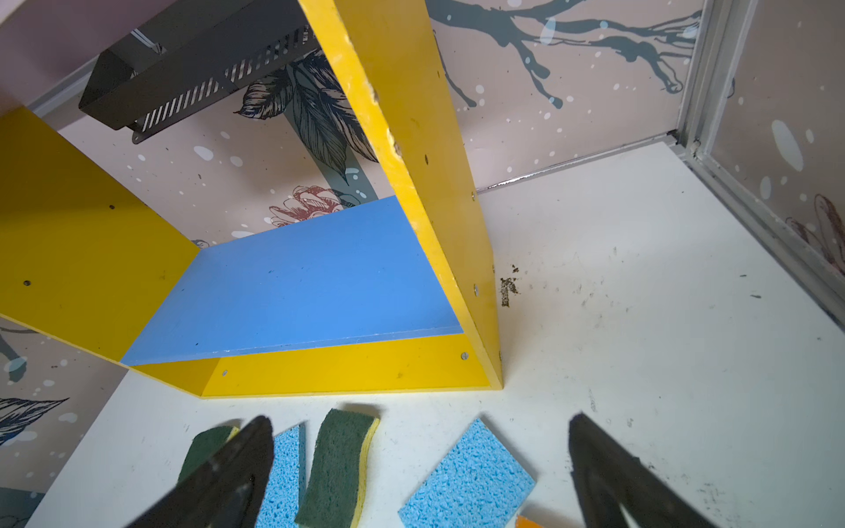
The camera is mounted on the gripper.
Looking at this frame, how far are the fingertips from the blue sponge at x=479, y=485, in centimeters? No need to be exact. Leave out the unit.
25
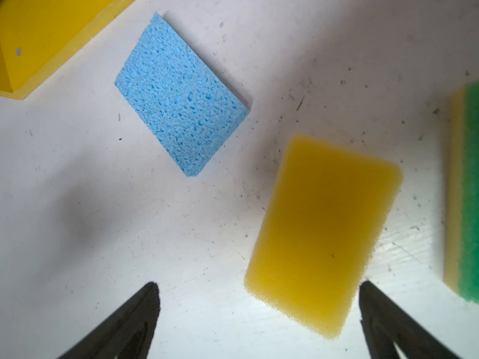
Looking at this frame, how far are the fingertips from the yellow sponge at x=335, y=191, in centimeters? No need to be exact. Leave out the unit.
7
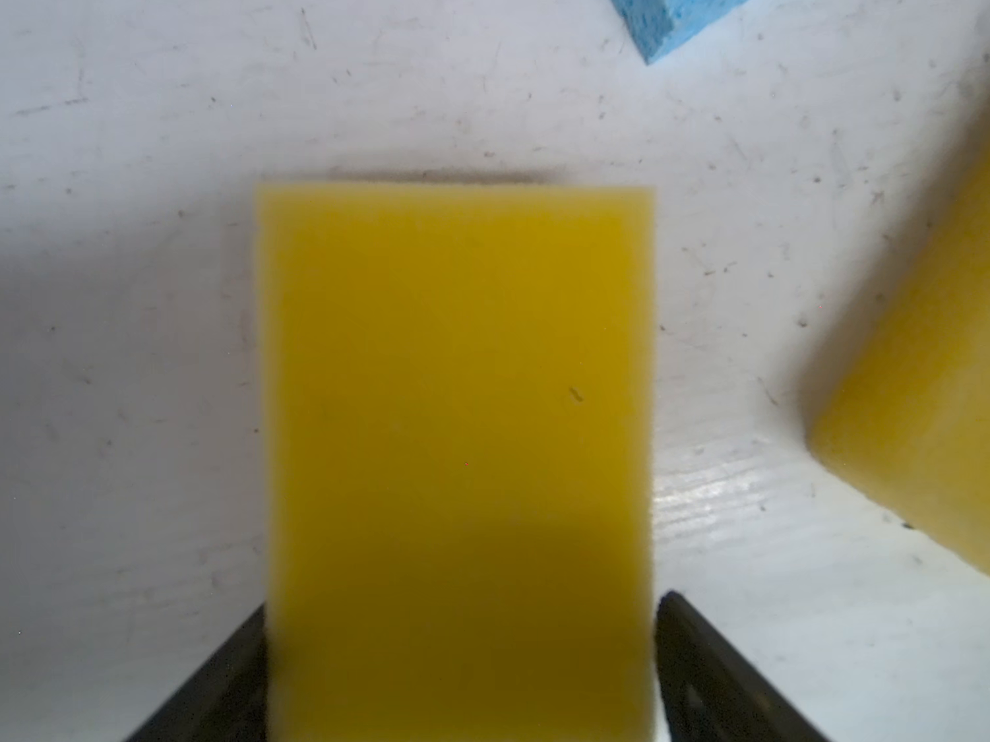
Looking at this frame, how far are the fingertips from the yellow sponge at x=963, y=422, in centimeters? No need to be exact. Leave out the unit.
10
